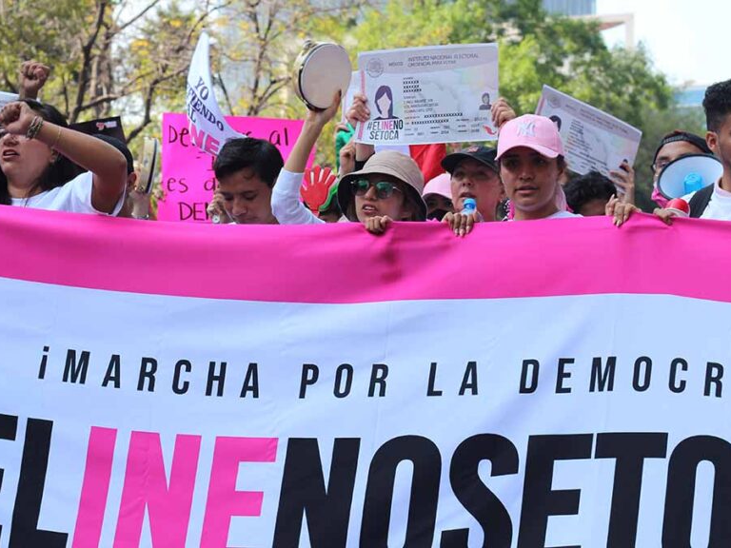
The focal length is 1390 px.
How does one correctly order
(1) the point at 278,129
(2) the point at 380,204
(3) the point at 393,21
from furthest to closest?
1. (3) the point at 393,21
2. (1) the point at 278,129
3. (2) the point at 380,204

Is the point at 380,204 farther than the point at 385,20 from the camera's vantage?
No

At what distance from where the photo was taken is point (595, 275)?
430cm

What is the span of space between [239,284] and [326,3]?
20.1m

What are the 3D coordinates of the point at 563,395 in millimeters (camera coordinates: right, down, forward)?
(591, 364, 4176)

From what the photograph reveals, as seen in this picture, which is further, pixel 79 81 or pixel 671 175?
pixel 79 81

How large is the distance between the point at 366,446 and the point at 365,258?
63 cm

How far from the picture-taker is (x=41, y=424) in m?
4.37

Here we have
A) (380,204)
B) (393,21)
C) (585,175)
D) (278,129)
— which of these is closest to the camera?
(380,204)

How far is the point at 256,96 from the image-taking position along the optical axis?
2179 centimetres

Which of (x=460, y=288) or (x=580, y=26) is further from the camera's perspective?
(x=580, y=26)

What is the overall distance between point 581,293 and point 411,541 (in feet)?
3.01

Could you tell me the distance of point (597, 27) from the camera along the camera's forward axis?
54.4 m

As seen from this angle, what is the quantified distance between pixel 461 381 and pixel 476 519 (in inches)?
16.7

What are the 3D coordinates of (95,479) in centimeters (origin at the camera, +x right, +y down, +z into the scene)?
(-84, 64, 431)

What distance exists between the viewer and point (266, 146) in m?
5.38

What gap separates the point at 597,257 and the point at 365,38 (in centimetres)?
3516

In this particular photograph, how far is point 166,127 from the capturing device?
27.2 feet

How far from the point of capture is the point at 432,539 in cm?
412

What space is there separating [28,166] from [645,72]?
51.1 metres

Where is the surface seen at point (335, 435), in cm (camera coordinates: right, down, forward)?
(-9, 50, 427)

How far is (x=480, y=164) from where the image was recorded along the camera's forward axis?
5720mm

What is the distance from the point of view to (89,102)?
66.1 feet
